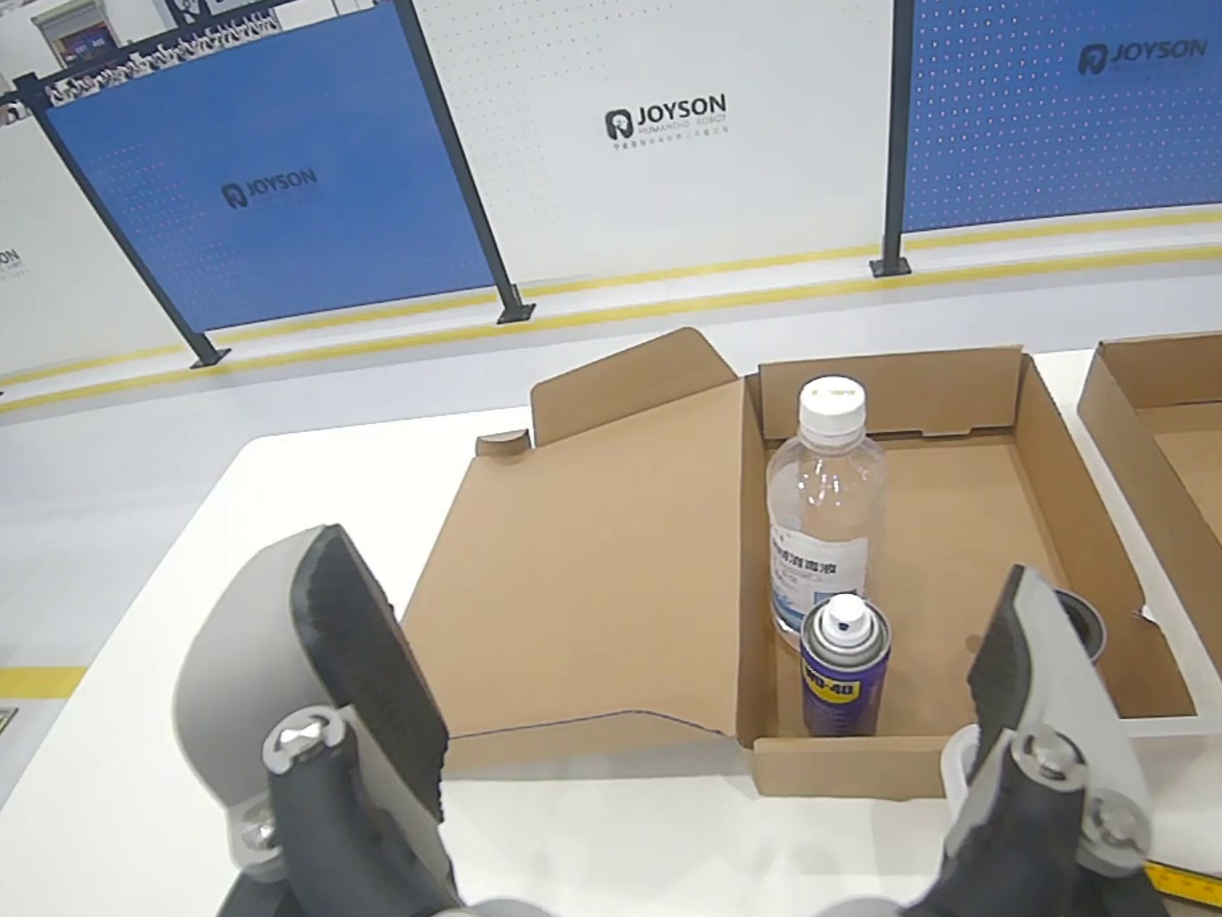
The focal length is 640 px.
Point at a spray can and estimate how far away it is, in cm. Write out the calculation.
Position in the image: (846, 655)
Edges: (801, 665), (887, 665)
Size in the image = 887 - 801 = 86 px
Actual size ≈ 4.1 cm
Distance from the camera = focal length × actual size / size in the image = 640 × 4.1 / 86 = 30.5 cm
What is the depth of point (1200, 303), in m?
1.902
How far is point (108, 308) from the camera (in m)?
2.690
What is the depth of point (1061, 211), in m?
2.231
